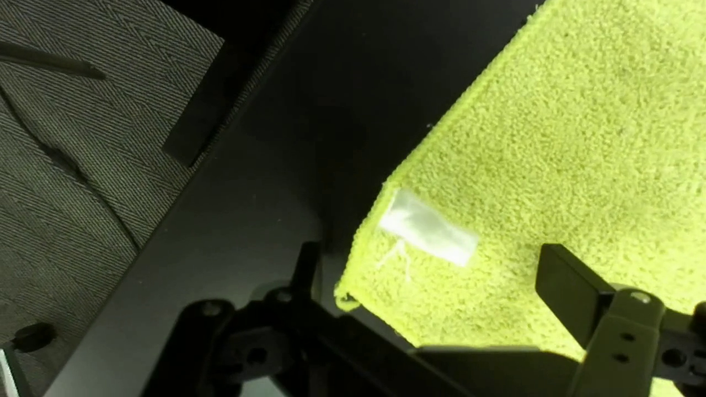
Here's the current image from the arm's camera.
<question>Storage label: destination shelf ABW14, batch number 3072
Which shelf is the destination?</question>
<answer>The destination is shelf ABW14.</answer>
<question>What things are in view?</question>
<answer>A yellow towel with a white tag, a dark flat surface, grey woven fabric, a thin cable and black gripper parts are in view.</answer>
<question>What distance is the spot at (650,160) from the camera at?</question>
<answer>I'd say 15.3 centimeters.</answer>
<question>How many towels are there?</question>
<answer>One towel.</answer>
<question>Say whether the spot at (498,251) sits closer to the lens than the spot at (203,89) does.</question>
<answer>yes</answer>
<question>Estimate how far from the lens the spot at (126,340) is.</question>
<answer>That's 18.3 centimeters.</answer>
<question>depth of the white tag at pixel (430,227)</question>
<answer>16.2 centimeters or so.</answer>
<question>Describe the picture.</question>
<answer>A fuzzy yellow towel with a white tag near its corner lies on a dark surface, with black gripper parts at the bottom and grey woven fabric to the left.</answer>
